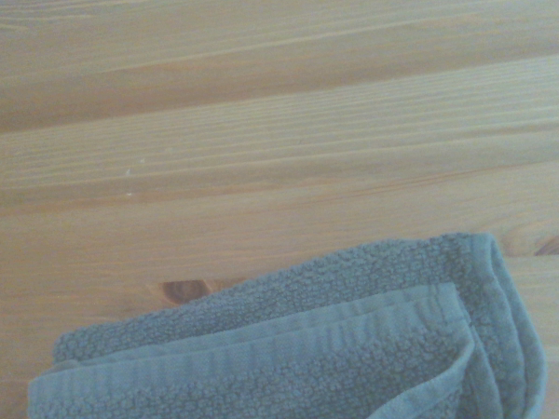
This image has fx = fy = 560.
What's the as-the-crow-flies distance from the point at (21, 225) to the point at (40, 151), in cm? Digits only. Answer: 4.8
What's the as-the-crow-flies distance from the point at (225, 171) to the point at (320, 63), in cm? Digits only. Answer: 8.3
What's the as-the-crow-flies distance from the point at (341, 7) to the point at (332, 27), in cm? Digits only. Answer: 1.4
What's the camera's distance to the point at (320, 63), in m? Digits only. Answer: 0.323
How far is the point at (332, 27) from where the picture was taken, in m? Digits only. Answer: 0.331
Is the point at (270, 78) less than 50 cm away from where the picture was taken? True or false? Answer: true
